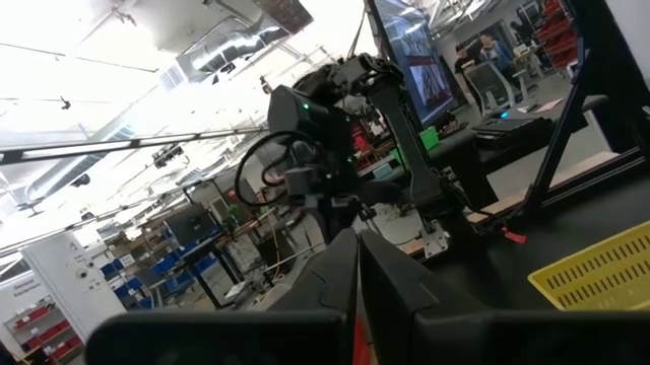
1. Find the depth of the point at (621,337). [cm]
3.5 cm.
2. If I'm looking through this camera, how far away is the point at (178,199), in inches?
186.4 in.
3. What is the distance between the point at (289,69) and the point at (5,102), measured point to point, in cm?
310.2 cm.
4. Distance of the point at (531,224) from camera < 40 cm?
No.
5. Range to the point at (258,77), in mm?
4672 mm.
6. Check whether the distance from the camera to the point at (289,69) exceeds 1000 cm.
No.
